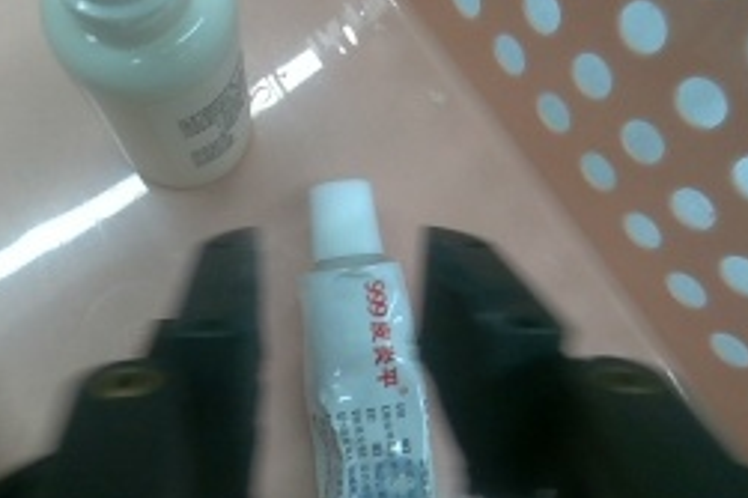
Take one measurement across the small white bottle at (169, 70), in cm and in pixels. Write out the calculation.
True size: about 2.7 cm
Opposite edges: (76, 82), (242, 62)
Size in the image = sqrt((242 - 76)^2 + (82 - 62)^2) = 167 px
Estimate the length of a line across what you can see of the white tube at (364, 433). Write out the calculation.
True size: about 2.2 cm
Opposite edges: (315, 437), (428, 428)
Size in the image = sqrt((428 - 315)^2 + (437 - 428)^2) = 113 px
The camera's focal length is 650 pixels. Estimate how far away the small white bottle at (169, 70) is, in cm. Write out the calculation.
Distance from the camera = focal length * true size / size in the image = 650 * 2.7 / 167 = 10.5 cm
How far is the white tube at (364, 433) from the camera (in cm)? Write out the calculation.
Distance from the camera = focal length * true size / size in the image = 650 * 2.2 / 113 = 12.7 cm
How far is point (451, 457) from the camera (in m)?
0.147
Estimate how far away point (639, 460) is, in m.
0.064
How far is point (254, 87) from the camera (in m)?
0.151
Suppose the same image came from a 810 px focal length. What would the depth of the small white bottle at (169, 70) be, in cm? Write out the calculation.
Distance from the camera = focal length * true size / size in the image = 810 * 2.7 / 167 = 13.1 cm
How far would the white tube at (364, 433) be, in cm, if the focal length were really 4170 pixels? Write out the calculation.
Distance from the camera = focal length * true size / size in the image = 4170 * 2.2 / 113 = 81.2 cm
